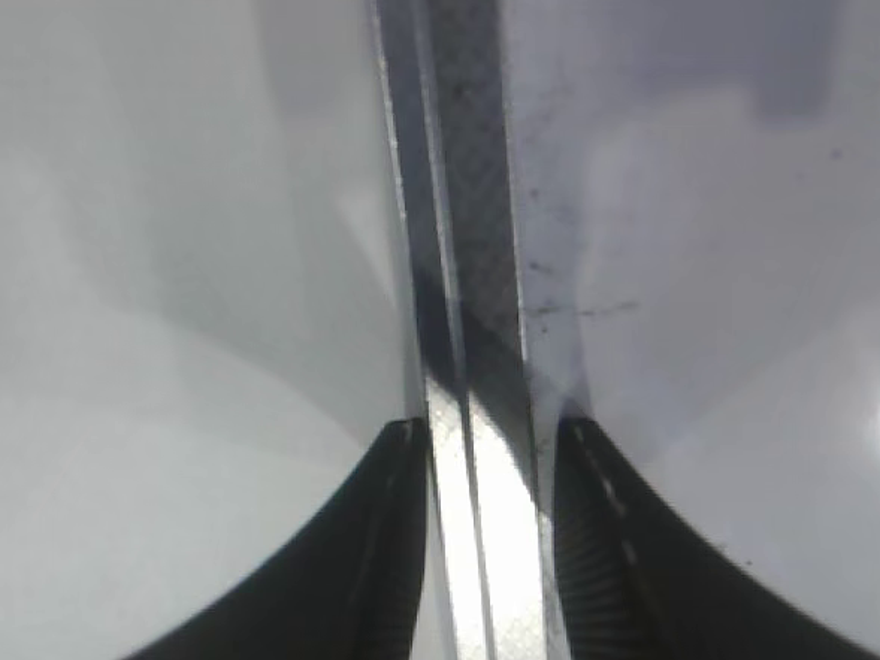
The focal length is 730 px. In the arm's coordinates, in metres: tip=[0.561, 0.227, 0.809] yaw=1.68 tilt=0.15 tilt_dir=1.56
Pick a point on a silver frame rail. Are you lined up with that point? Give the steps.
Silver frame rail: pixel (471, 397)
Going straight down, the gripper lands at: (486, 453)
Gap right in the image ≈ -0.003 m
Gap up in the image ≈ 0.010 m
Image right, in the arm's axes = (cos(yaw), sin(yaw)) = (cos(1.68), sin(1.68)) = (-0.109, 0.994)
Image up, in the arm's axes = (-sin(yaw), cos(yaw)) = (-0.994, -0.109)
Move = gap right * image right + gap up * image up = -0.003 * (-0.109, 0.994) + 0.010 * (-0.994, -0.109) = (-0.010, -0.004) m
Goal = tip + move = (0.561, 0.227) + (-0.010, -0.004) = (0.551, 0.223) m
Distance to move = sqrt((-0.010)^2 + (-0.004)^2) = 0.011 m
Lined up (within 0.02 m)? 0.011 < 0.02, so yes
